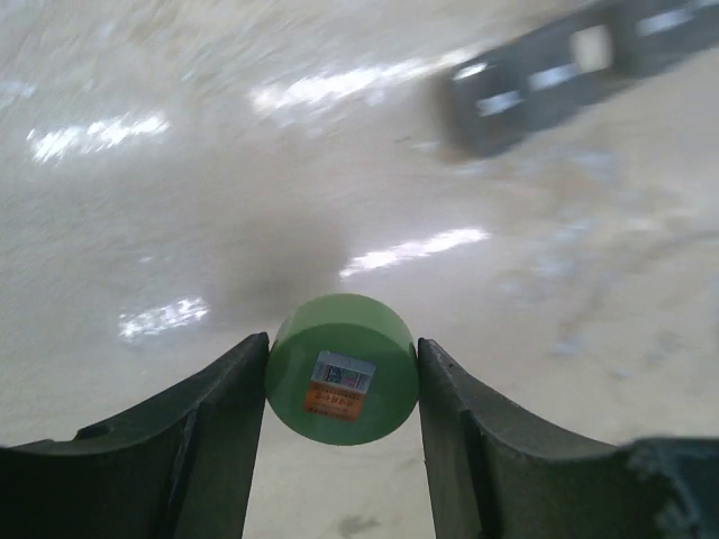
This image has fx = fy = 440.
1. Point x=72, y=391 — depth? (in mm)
191 millimeters
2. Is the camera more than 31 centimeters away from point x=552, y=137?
no
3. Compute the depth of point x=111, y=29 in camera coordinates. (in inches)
6 inches
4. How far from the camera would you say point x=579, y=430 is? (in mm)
271 millimeters
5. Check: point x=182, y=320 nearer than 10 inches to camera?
yes
